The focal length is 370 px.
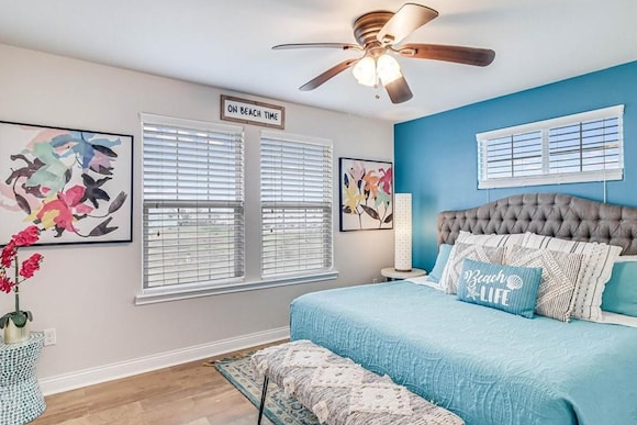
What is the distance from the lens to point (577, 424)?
56.8 inches

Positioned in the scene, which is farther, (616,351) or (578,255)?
(578,255)

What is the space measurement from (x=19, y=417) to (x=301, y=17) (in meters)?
2.92

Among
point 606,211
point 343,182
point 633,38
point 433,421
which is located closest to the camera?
point 433,421

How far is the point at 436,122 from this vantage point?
13.8ft

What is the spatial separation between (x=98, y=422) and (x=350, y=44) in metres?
2.77

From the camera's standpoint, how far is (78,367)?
2766 millimetres

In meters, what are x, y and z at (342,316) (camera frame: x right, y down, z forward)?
(0.16, 0.69, 2.45)

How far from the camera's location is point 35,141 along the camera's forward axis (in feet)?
8.49

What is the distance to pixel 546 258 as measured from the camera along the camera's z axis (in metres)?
2.53

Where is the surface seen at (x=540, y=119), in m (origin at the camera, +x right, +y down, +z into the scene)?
(1.97, -0.83, 3.31)

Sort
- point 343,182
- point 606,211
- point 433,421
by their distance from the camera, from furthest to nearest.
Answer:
point 343,182, point 606,211, point 433,421

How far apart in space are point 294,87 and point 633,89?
103 inches

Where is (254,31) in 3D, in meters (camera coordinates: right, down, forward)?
(-0.39, -1.11, 2.29)

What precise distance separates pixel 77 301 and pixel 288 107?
2497 millimetres

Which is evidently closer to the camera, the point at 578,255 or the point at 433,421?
the point at 433,421

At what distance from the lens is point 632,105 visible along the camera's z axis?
9.11 feet

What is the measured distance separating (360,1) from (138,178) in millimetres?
2133

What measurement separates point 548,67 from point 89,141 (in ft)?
11.5

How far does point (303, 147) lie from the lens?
395 centimetres

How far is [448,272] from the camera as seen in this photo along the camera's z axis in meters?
3.08

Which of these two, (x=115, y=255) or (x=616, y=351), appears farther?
(x=115, y=255)

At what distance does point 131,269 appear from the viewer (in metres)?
2.98
